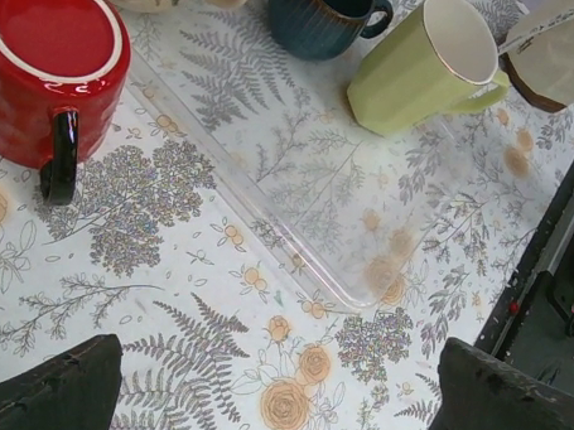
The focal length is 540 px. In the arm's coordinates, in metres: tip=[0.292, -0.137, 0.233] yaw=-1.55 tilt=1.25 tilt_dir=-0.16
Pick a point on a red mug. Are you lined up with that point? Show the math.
Red mug: at (46, 38)
Where the gripper would land, going straight down: (112, 413)
Gap right in the image ≈ -0.072 m
Gap up in the image ≈ 0.184 m
Image right, in the arm's axes = (cos(yaw), sin(yaw)) = (cos(-1.55), sin(-1.55)) = (0.021, -1.000)
Image up, in the arm's axes = (-sin(yaw), cos(yaw)) = (1.000, 0.021)
Move = gap right · image right + gap up · image up = -0.072 · (0.021, -1.000) + 0.184 · (1.000, 0.021) = (0.182, 0.076) m
Target = tip + move = (0.292, -0.137) + (0.182, 0.076) = (0.474, -0.061) m
Distance to move = √(0.182² + 0.076²) = 0.197 m
Lined up (within 0.02 m)? 0.197 ≥ 0.02, so no
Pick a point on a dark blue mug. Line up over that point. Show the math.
Dark blue mug: at (305, 3)
Where the gripper would land, going straight down: (112, 413)
Gap right in the image ≈ 0.104 m
Gap up in the image ≈ 0.318 m
Image right, in the arm's axes = (cos(yaw), sin(yaw)) = (cos(-1.55), sin(-1.55)) = (0.021, -1.000)
Image up, in the arm's axes = (-sin(yaw), cos(yaw)) = (1.000, 0.021)
Move = gap right · image right + gap up · image up = 0.104 · (0.021, -1.000) + 0.318 · (1.000, 0.021) = (0.320, -0.097) m
Target = tip + move = (0.292, -0.137) + (0.320, -0.097) = (0.612, -0.234) m
Distance to move = √(0.320² + (-0.097)²) = 0.334 m
Already lined up (within 0.02 m)? 0.334 ≥ 0.02, so no
